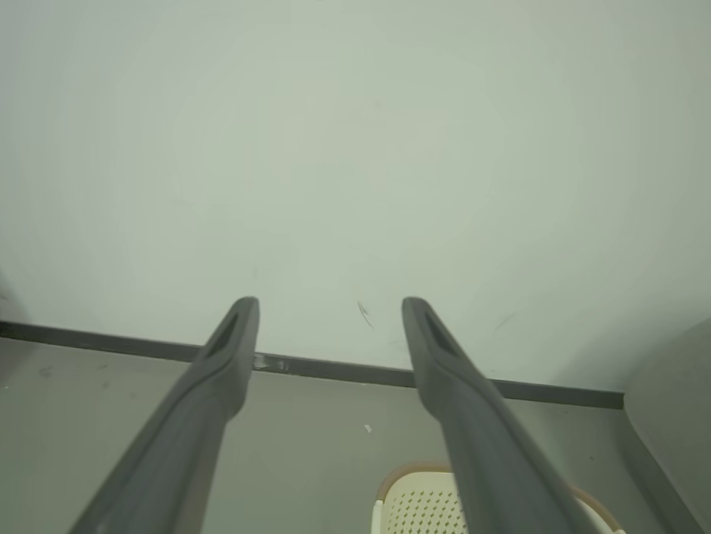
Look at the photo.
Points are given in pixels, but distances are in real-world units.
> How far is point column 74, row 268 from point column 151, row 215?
Between point column 74, row 268 and point column 151, row 215, the distance is 216 millimeters.
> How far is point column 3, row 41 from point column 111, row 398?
Between point column 3, row 41 and point column 111, row 398, the distance is 600 millimeters.
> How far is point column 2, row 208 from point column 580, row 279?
Between point column 2, row 208 and point column 580, row 279, the distance is 1010 millimeters.
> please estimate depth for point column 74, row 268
From where the picture was taken, point column 74, row 268 is about 638 millimeters away.
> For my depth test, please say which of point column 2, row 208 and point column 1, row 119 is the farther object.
Between point column 1, row 119 and point column 2, row 208, the one that lies farther from the camera is point column 2, row 208.
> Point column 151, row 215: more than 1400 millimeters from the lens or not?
No
